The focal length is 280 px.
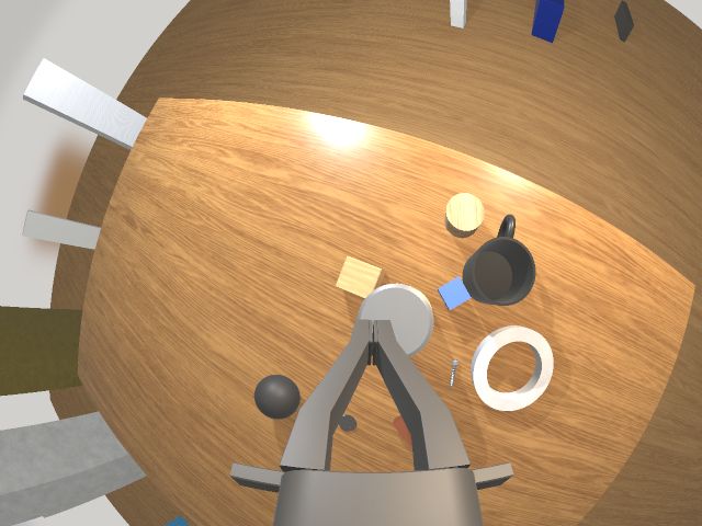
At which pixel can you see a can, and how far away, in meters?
[402, 313], 0.259 meters

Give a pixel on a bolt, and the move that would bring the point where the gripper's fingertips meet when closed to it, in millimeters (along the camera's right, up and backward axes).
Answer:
(453, 372), offset (121, -104, -185)

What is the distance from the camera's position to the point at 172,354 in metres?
0.47

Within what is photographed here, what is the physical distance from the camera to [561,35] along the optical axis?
3.651 ft

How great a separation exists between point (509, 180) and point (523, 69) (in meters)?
1.55

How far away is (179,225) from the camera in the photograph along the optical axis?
49.9 cm

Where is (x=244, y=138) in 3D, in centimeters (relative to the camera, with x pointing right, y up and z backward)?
(-20.3, 23.7, -47.8)

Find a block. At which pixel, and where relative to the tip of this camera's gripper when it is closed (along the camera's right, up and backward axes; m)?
[453,293], offset (0.111, 0.000, -0.177)

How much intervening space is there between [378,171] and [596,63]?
6.874 feet

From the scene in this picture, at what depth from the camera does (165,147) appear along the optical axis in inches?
21.86

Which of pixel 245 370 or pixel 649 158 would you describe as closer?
pixel 245 370

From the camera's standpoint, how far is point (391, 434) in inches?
13.71

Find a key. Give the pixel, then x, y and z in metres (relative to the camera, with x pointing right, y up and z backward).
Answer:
(348, 423), at (-0.004, -0.231, -0.363)

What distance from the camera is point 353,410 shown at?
36.7cm

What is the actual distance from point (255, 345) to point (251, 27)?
2.78 meters

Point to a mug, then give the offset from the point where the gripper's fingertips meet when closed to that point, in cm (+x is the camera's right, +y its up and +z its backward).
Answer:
(500, 269), offset (18.3, 2.9, -18.7)

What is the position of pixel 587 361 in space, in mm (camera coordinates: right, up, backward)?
(331, -138, -283)

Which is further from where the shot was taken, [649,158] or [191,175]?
[649,158]

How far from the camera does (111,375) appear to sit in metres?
0.54

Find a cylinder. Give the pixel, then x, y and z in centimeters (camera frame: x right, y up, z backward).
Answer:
(463,215), at (13.3, 5.7, -31.6)

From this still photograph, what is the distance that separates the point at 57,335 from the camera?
127.2 centimetres

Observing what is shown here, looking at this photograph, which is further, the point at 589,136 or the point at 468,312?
the point at 589,136

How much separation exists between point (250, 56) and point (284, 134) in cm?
206.1
